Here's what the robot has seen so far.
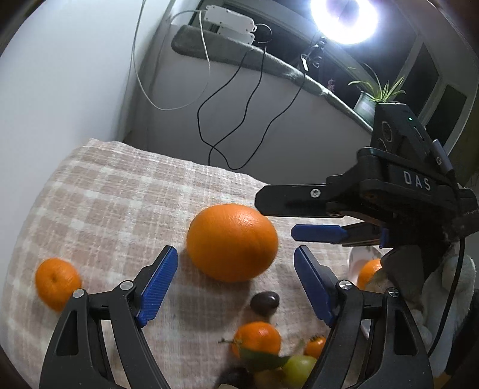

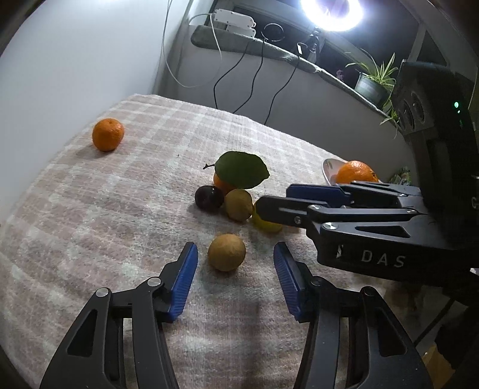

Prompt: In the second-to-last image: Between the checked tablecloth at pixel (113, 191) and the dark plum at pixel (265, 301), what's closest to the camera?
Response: That would be the dark plum.

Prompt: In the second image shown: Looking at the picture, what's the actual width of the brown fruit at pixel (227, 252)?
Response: 2.6 cm or so.

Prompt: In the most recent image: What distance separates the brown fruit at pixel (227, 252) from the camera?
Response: It's about 11.5 cm away.

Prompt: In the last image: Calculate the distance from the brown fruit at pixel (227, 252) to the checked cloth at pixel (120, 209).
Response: The distance is about 9.2 cm.

